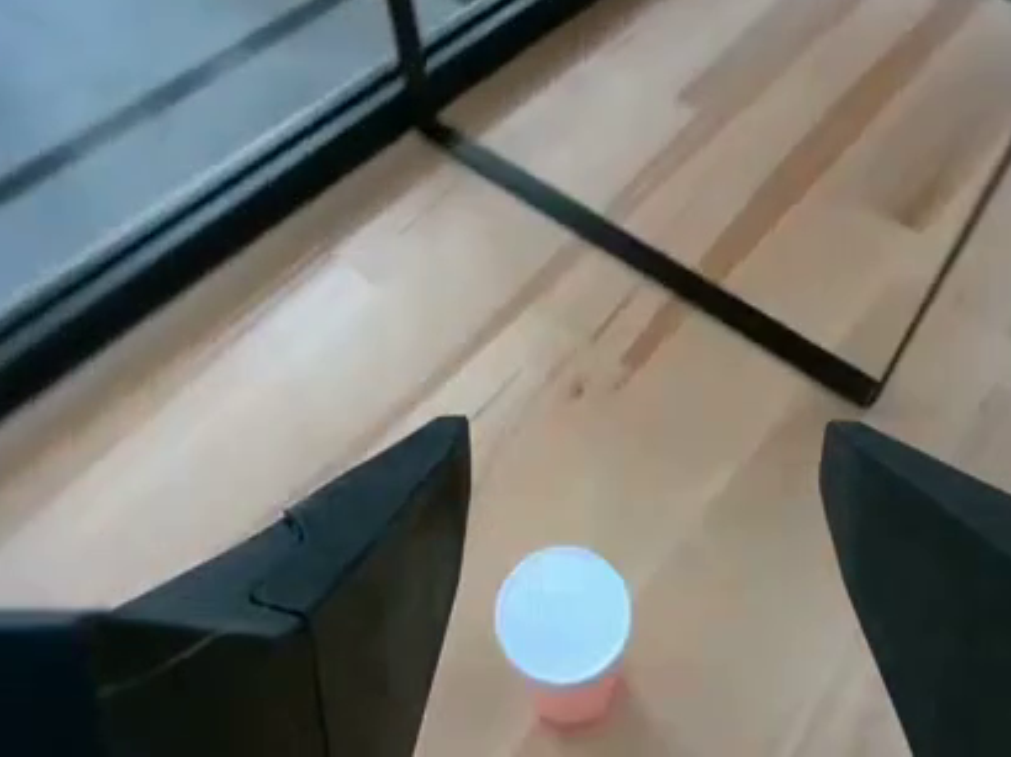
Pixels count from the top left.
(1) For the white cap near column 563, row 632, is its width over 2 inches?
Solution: no
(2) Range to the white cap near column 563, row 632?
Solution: 5.8 inches
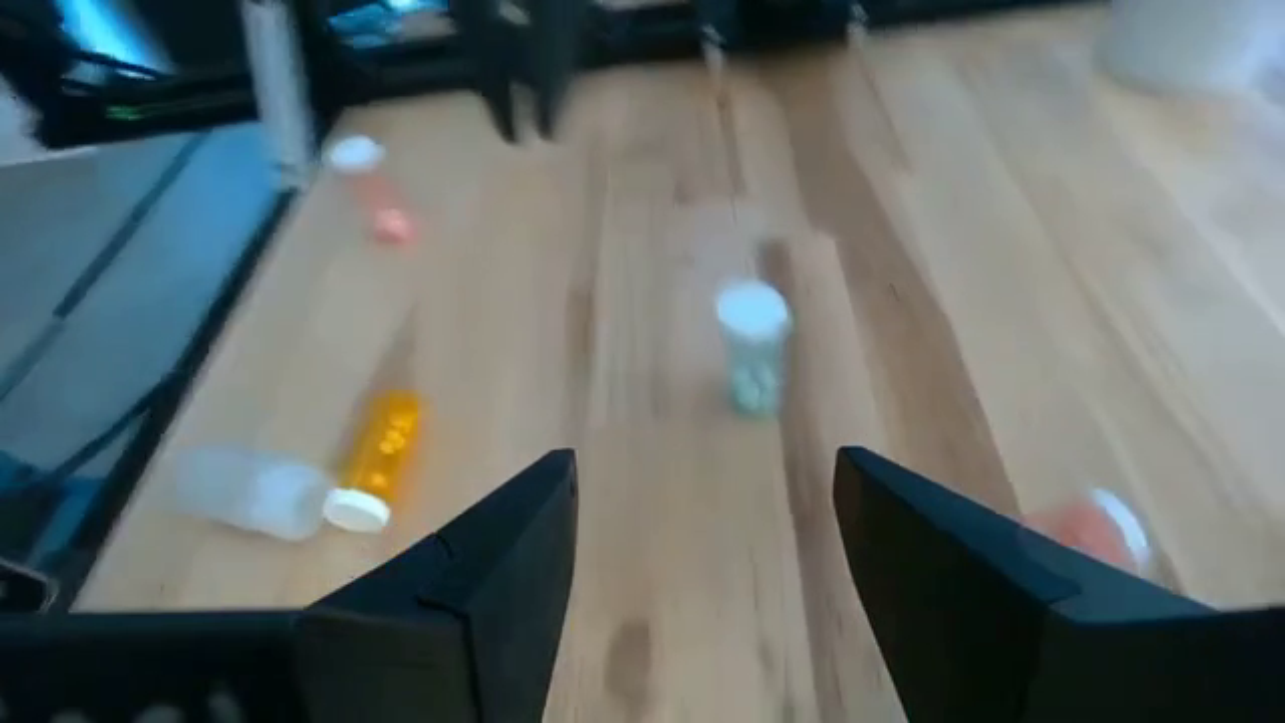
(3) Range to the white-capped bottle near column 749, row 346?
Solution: 10.2 inches
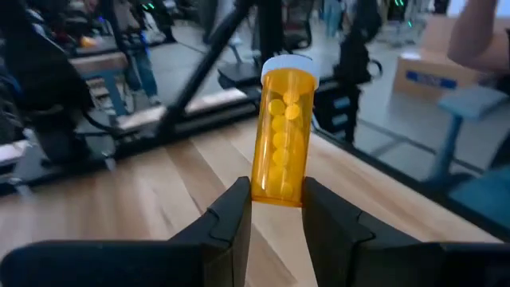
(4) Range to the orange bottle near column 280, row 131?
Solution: 4.0 inches
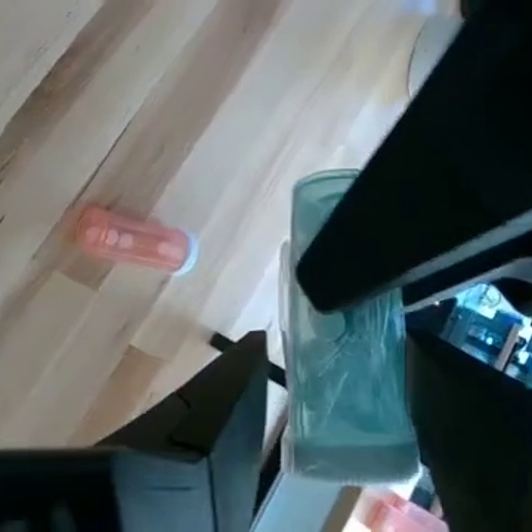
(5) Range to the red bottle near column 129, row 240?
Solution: 10.1 inches
